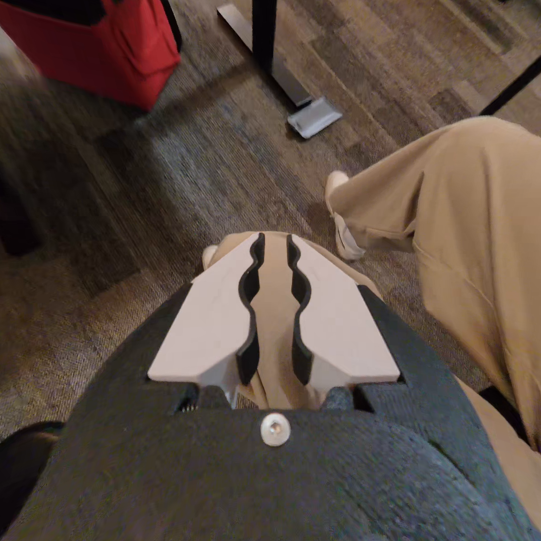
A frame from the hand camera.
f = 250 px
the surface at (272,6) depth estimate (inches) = 31
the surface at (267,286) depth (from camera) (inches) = 10
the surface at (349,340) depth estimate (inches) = 3
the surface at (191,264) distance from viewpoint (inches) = 31
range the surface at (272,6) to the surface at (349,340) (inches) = 45
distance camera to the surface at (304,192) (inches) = 34
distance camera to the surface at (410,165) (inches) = 14
